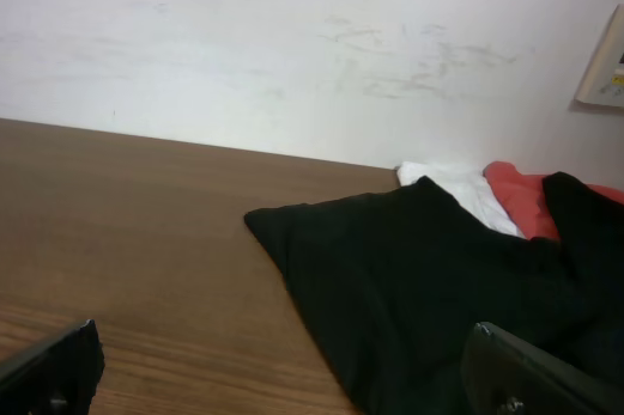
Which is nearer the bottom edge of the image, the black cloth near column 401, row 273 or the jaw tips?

The jaw tips are closer to the bottom edge than the black cloth near column 401, row 273.

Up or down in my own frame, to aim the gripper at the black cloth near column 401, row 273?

It's down in the gripper's frame.

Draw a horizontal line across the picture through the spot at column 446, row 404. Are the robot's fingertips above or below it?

The robot's fingertips appear above the spot at column 446, row 404 in the picture.

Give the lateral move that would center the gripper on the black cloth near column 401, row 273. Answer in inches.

Estimate: 4.6 in right.

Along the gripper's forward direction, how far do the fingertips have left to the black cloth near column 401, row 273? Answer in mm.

Around 250 mm forward.

